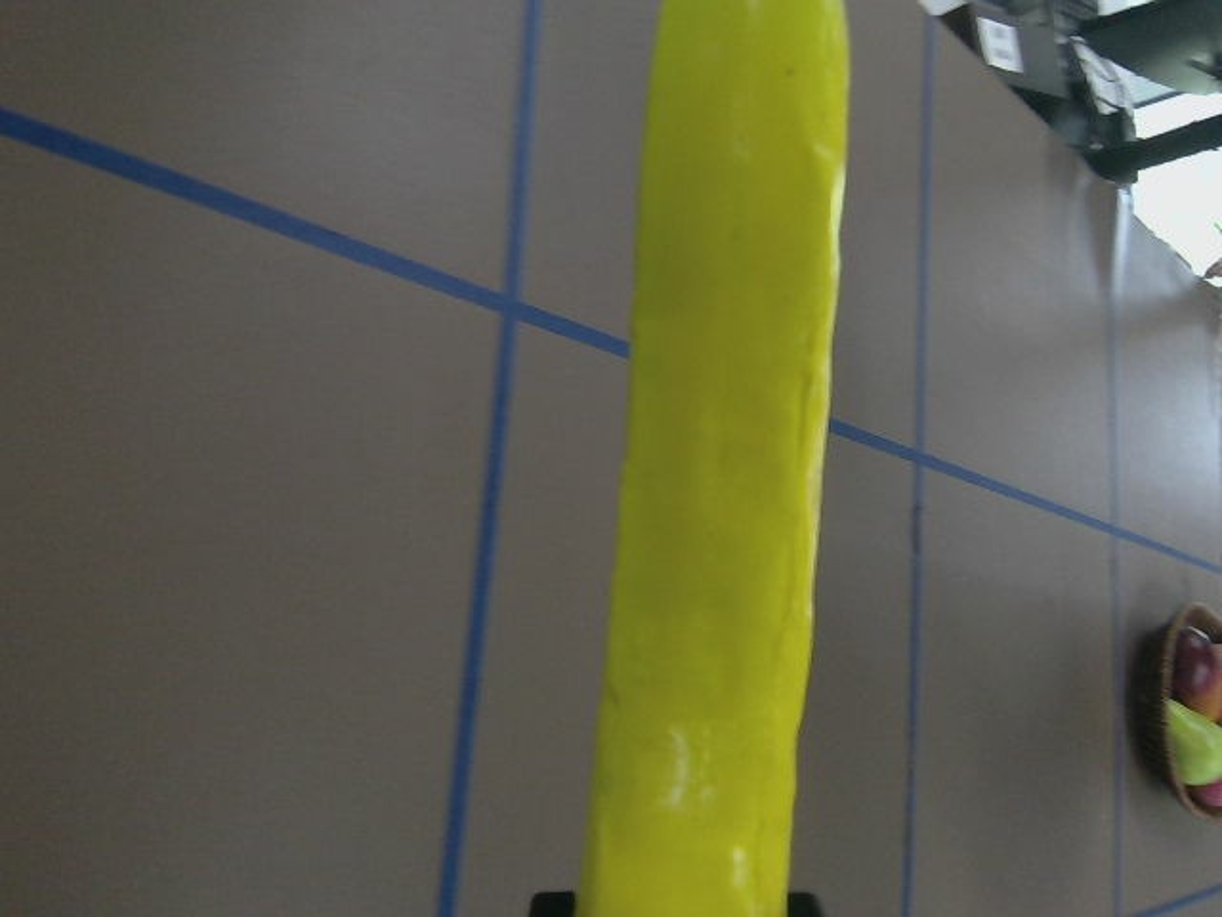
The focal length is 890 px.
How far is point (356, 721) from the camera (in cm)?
38.6
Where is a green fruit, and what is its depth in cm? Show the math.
Location: (1194, 734)
Opposite edges: (1194, 711), (1194, 784)
Span in the image = 784 - 711 = 73 px
Real span ≈ 7.4 cm
Distance from the camera = focal length · real span / span in the image = 890 · 7.4 / 73 = 90.2 cm
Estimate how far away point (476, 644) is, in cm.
42.7
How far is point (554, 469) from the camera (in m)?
0.465
